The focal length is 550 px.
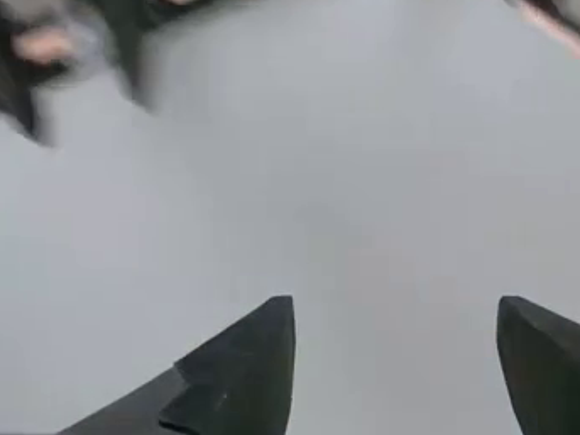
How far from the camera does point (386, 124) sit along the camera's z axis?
47.2 cm

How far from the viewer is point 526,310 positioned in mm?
91

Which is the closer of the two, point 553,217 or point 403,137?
point 553,217

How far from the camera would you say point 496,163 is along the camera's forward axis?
40.6cm

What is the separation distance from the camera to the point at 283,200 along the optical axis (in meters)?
0.452

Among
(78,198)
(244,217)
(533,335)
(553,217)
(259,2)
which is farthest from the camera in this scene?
(259,2)

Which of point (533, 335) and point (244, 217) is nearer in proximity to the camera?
point (533, 335)

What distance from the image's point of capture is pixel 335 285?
0.383 meters

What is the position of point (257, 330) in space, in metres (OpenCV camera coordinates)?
(-0.005, 0.018, 0.086)

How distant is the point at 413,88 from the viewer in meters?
0.492

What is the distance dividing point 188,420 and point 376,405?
278 millimetres

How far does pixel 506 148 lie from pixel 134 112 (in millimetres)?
388

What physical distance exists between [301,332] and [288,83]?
11.12 inches

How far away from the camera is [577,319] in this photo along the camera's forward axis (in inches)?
12.14

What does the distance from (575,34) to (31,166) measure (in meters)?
0.551

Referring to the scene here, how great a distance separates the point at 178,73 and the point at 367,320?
0.397m

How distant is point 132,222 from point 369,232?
21.5cm

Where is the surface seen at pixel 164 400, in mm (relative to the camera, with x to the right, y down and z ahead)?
(-15, 22, 67)

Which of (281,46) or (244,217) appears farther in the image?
(281,46)

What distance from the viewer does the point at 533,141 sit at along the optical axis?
409 mm

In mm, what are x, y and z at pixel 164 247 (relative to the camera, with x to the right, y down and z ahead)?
(-100, 25, 461)

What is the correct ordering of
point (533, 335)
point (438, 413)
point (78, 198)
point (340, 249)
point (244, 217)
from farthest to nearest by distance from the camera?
point (78, 198) > point (244, 217) > point (340, 249) > point (438, 413) > point (533, 335)

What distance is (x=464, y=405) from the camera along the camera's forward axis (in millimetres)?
300
